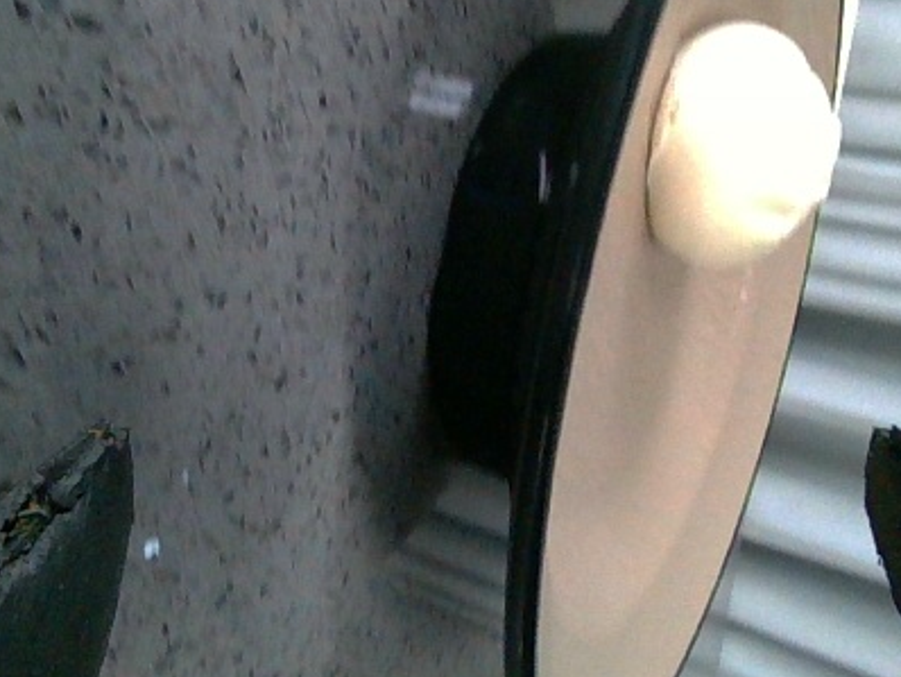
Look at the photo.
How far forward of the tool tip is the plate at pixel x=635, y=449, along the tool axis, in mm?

115 mm

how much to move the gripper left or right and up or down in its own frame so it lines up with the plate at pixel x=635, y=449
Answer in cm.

right by 5.5 cm, down by 10.3 cm

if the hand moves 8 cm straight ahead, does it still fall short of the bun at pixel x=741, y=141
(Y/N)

Y

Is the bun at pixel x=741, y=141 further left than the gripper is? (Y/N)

N

